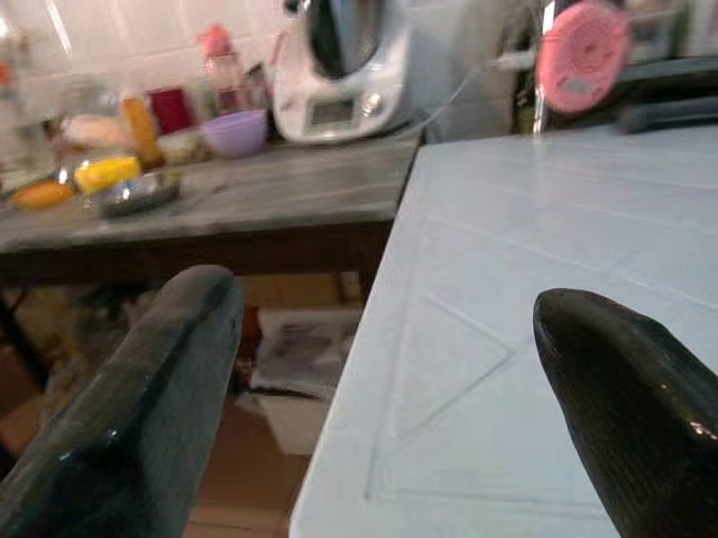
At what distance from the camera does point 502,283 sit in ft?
1.07

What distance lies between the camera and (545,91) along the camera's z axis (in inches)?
27.79

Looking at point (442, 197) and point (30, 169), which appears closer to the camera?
point (442, 197)

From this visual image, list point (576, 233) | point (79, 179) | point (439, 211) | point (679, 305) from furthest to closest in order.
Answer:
point (79, 179) > point (439, 211) > point (576, 233) > point (679, 305)

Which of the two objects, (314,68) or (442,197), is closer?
(442,197)

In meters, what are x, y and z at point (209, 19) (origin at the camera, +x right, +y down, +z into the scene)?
(-0.395, -0.632, 1.169)

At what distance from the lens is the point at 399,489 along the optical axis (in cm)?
18.2

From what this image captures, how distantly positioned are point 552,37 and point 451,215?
1.317ft

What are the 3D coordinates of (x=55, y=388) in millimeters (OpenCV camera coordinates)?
(-913, 367, 1345)

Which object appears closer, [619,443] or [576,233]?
[619,443]

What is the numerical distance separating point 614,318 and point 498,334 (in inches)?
7.65

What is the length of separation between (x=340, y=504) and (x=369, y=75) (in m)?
0.87

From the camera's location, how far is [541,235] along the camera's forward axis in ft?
1.28

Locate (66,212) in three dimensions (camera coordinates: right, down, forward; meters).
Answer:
(-0.521, -0.093, 0.798)

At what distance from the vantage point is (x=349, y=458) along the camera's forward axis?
0.655ft

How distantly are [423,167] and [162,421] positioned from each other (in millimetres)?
660

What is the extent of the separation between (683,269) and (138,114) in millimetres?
1048

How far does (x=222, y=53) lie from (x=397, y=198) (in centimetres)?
69.7

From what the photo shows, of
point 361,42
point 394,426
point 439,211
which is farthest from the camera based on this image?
point 361,42

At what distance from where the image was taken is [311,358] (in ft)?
3.44

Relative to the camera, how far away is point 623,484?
0.07 metres

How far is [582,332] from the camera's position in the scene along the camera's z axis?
0.276ft

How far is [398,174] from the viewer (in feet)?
2.18
